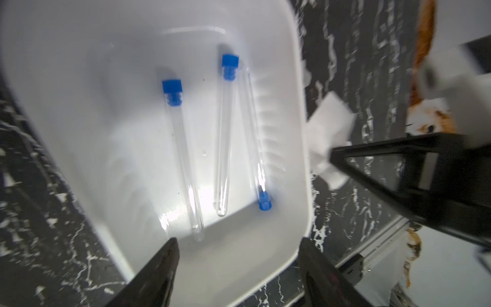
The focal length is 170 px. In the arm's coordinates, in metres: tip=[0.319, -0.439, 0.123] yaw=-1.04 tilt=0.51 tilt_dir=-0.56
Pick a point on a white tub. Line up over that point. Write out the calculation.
White tub: at (79, 93)
Spot straight below the gripper: (198, 179)
Error right in the picture ≈ -0.084 m
Error up in the picture ≈ 0.082 m
Picture right, in the arm's axes = (cos(yaw), sin(yaw)) = (cos(-1.04), sin(-1.04)) = (0.506, -0.862)
Picture up, in the arm's axes = (-sin(yaw), cos(yaw)) = (0.862, 0.506)
Move = error right × picture right + error up × picture up = -0.084 × (0.506, -0.862) + 0.082 × (0.862, 0.506) = (0.028, 0.114) m
Target = tip + move = (0.319, -0.439) + (0.028, 0.114) = (0.347, -0.325) m
Distance to move = √(0.028² + 0.114²) = 0.117 m
Lined up already (within 0.02 m)? 0.117 ≥ 0.02, so no
